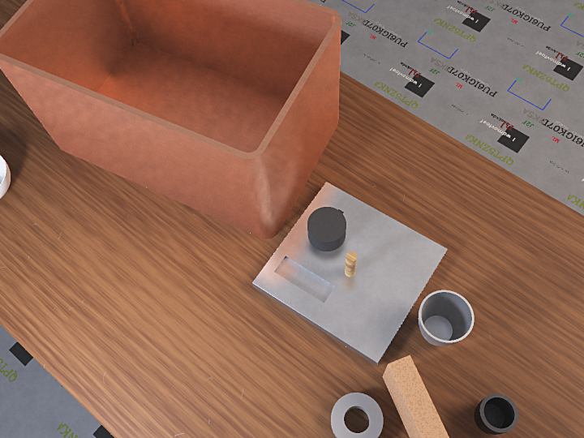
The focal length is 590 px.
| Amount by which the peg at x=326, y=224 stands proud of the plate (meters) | 0.033 |
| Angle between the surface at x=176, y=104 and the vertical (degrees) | 90 |
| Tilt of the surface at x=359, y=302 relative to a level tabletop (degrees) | 0 |
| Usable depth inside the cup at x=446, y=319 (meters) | 0.063 |
